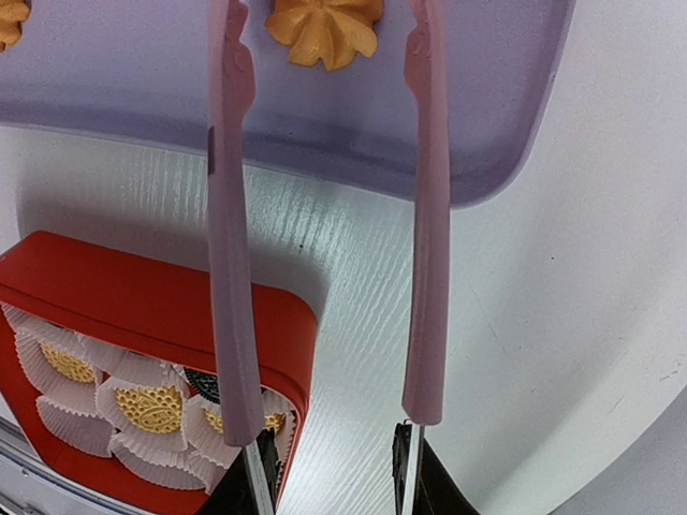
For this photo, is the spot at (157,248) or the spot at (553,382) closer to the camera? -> The spot at (157,248)
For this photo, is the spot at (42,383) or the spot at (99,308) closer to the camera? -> The spot at (99,308)
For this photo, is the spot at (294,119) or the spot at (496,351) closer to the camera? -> The spot at (294,119)
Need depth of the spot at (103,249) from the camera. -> About 16.5cm
